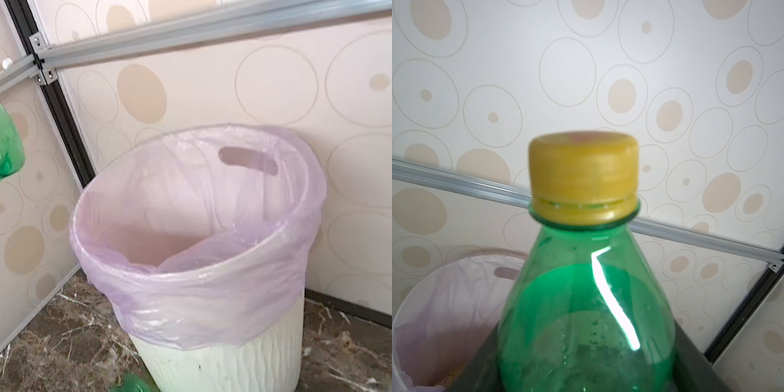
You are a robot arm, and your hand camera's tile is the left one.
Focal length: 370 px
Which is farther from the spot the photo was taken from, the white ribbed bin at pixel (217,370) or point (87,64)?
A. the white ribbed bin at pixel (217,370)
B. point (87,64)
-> B
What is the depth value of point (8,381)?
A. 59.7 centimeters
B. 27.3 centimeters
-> A
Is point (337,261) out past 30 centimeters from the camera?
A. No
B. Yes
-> B
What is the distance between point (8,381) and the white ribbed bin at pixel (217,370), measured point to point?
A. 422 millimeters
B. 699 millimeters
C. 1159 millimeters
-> A
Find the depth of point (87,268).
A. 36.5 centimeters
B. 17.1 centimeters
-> A
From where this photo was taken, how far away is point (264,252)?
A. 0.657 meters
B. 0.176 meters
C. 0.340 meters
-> C
